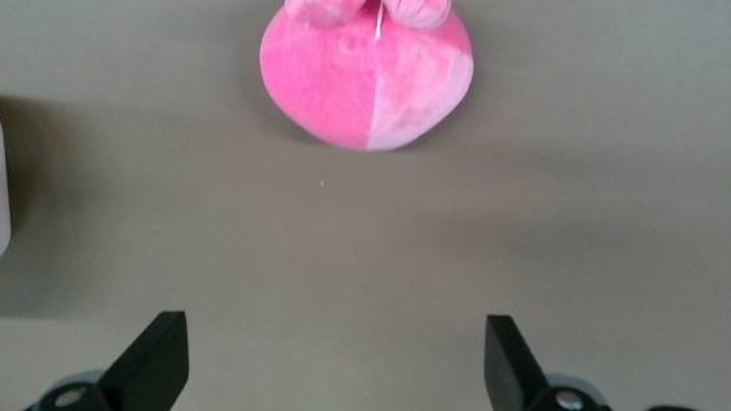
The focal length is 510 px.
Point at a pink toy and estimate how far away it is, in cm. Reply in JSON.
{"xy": [367, 63], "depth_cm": 37.8}
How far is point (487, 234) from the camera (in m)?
0.560
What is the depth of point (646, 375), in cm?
60.1
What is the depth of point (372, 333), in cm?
58.5
